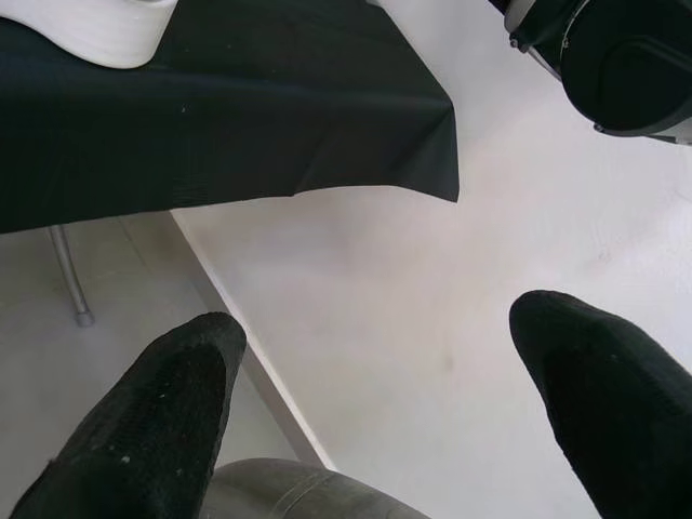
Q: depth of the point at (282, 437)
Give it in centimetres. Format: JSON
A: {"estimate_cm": 88.9}
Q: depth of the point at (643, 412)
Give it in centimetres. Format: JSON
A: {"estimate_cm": 6.3}
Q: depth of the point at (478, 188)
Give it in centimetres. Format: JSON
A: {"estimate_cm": 53.0}
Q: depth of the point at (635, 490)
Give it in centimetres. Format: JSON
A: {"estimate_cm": 6.2}
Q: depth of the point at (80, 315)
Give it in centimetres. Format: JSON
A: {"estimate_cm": 81.5}
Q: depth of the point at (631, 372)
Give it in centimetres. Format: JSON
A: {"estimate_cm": 6.7}
